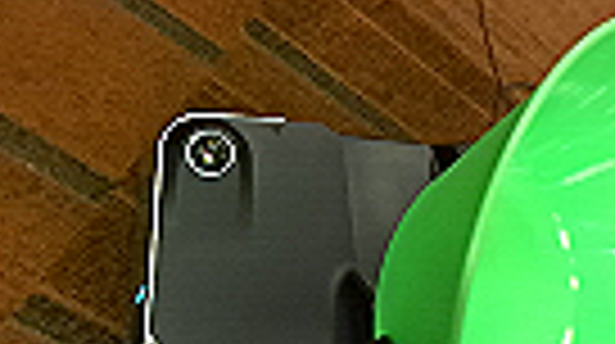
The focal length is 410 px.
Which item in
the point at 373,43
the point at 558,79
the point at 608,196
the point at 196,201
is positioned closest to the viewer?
the point at 558,79

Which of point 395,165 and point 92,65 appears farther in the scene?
point 92,65

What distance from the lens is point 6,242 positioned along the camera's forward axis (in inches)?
24.80

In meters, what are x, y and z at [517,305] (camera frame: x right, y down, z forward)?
(0.084, 0.054, 0.160)

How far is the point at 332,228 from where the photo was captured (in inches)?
19.12

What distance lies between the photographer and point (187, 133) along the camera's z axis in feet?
1.559

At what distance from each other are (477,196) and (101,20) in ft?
2.692

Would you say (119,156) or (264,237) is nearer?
(264,237)

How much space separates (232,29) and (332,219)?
52.8 cm

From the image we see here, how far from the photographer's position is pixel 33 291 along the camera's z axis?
2.050 feet

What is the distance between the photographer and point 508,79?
1.073 metres

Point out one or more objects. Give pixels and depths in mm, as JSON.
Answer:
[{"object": "lime-green bowl", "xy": [581, 205], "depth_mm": 170}]

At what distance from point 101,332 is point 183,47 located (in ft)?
1.692

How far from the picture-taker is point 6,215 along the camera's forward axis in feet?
2.098

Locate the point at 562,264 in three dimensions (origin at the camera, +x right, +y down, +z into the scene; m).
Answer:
(0.107, 0.039, 0.167)

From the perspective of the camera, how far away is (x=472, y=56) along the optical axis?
1.071m

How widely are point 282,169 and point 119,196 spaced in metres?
0.349

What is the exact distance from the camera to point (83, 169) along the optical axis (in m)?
0.688
